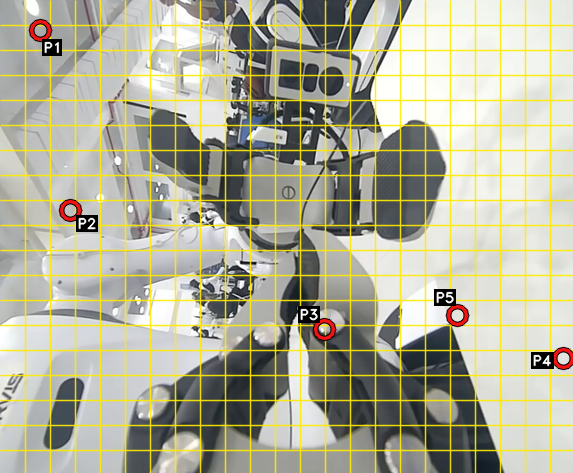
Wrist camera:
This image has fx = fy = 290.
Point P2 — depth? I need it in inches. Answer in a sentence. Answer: It's about 189.3 in away.
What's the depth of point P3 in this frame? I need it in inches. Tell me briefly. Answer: Approximately 3.2 in.
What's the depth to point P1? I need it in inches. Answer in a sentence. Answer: Point P1 sits about 162.7 in away.
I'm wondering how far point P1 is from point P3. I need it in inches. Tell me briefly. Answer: Just about 222.1 in.
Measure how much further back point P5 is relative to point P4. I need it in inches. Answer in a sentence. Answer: It's 3.7 in deeper.
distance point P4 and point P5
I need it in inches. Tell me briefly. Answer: ~3.7 in
